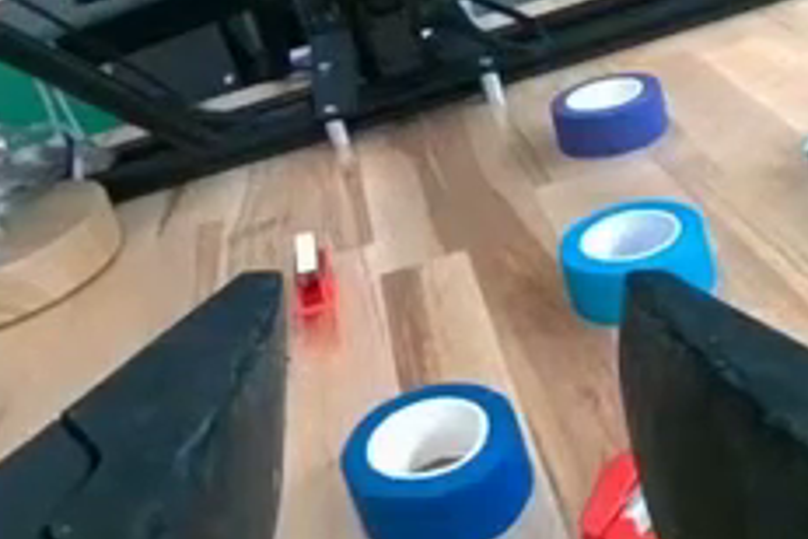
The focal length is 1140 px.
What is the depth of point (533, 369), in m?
0.450
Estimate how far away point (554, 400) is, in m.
0.427
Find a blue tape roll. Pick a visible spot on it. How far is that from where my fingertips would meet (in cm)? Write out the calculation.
Where the fingertips would meet: at (472, 314), depth ~ 10.9 cm
Blue tape roll: at (435, 467), depth ~ 38.7 cm
Forward = object depth - fingertip depth = 38.7 - 10.9 = 27.8 cm
Right of the fingertips ~ 1.4 cm
Down from the fingertips ~ 10.0 cm
Distance = sqrt(forward**2 + right**2 + down**2) = sqrt(27.8**2 + 1.4**2 + 10.0**2) = 29.6 cm
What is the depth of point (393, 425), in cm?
40.2
